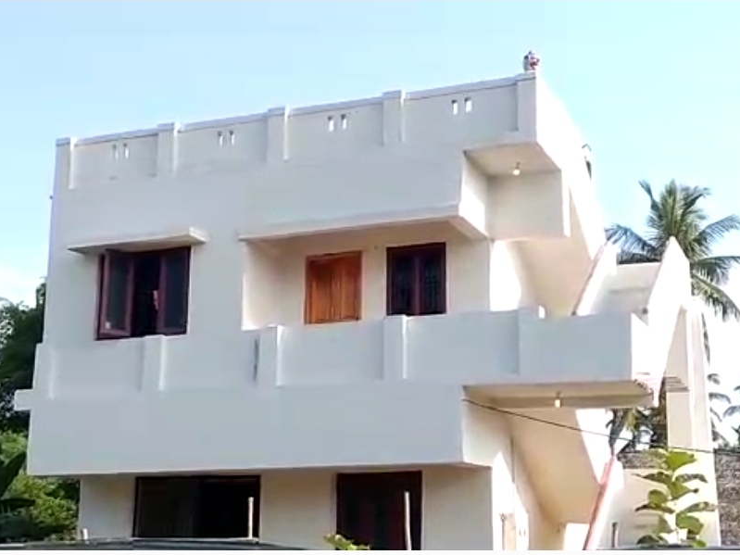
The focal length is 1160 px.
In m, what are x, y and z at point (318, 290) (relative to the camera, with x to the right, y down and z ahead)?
(-0.59, 0.15, 13.15)

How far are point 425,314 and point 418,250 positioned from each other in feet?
2.40

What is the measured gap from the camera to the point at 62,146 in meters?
13.8

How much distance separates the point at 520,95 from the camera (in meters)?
11.7

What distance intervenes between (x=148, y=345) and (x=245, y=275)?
1.29 meters

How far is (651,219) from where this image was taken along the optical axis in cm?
2858

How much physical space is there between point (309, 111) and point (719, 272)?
17917mm

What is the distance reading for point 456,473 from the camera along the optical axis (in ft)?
39.6

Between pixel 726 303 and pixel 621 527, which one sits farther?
pixel 726 303

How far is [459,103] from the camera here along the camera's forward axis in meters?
12.0

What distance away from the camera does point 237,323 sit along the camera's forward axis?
12.6m

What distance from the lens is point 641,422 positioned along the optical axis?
2968 cm

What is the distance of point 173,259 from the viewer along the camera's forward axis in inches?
521

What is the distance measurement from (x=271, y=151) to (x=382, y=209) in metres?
1.53

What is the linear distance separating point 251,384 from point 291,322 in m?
1.10

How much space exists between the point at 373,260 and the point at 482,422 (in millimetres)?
2209

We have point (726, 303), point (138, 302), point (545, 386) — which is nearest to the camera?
point (545, 386)

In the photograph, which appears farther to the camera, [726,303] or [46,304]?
[726,303]

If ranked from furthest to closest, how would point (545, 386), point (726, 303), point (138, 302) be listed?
1. point (726, 303)
2. point (138, 302)
3. point (545, 386)

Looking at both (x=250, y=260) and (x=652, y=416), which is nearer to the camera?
(x=250, y=260)

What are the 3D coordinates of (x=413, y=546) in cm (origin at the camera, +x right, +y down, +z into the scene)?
(45, 279, 1208)

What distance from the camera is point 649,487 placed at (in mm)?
14269

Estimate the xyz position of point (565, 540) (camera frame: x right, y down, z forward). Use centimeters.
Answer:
(249, 335, 1477)
